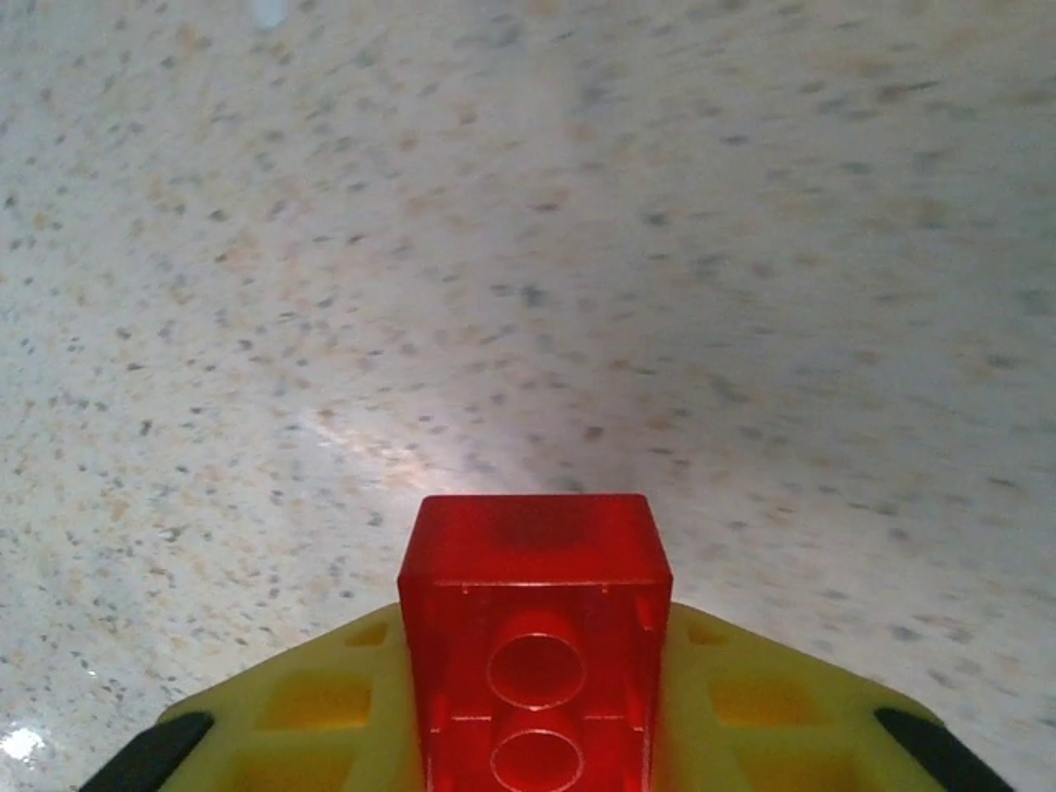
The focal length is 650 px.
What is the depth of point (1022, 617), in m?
0.119
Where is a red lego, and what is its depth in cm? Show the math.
Pixel: (537, 594)
Endpoints: (408, 643), (662, 643)
Size in the image = 662 - 408 = 254 px
Real size ~ 3.0 cm
Distance from the camera = focal length * real size / size in the image = 650 * 3.0 / 254 = 7.7 cm
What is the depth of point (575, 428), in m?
0.128
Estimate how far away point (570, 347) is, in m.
0.124
